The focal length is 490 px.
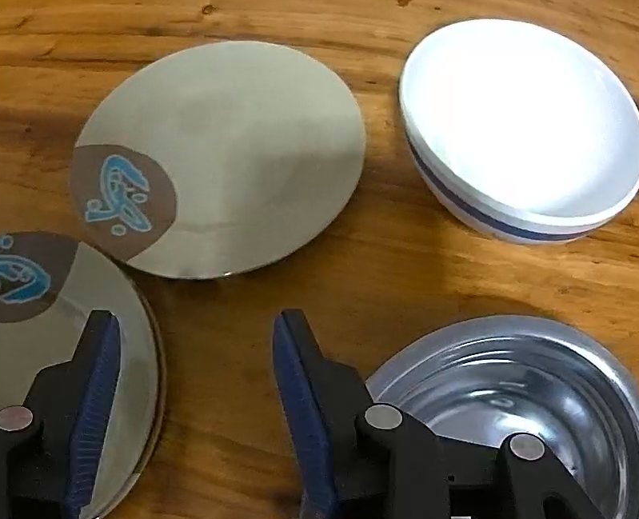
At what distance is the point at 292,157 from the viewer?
9.26 inches

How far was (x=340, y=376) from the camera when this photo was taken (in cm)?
9.9

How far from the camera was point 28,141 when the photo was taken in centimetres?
26.2

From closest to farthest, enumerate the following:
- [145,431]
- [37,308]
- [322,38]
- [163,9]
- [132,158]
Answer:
[145,431]
[37,308]
[132,158]
[322,38]
[163,9]

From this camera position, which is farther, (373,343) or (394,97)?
(394,97)

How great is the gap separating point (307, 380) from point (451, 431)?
4.21 inches

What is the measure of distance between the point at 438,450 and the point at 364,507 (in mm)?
15

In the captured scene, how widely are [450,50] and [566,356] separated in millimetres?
134

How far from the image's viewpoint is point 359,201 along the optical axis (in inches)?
9.26

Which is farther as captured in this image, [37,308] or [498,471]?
[37,308]

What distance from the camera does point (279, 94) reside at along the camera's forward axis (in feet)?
0.822

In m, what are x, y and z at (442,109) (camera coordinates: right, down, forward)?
(0.052, -0.058, 0.188)

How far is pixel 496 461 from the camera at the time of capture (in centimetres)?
8.0

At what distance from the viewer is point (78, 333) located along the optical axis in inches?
7.77

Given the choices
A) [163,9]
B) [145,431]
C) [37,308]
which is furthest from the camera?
[163,9]

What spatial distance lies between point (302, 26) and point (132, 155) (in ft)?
0.479

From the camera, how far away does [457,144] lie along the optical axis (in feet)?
0.643

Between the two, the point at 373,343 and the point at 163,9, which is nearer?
the point at 373,343

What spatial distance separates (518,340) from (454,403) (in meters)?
0.034

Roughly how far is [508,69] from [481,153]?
0.140 ft

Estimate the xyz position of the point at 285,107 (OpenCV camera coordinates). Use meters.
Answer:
(-0.016, -0.078, 0.247)

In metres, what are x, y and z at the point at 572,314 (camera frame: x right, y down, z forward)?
(0.118, 0.028, 0.205)

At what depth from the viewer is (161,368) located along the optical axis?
185mm
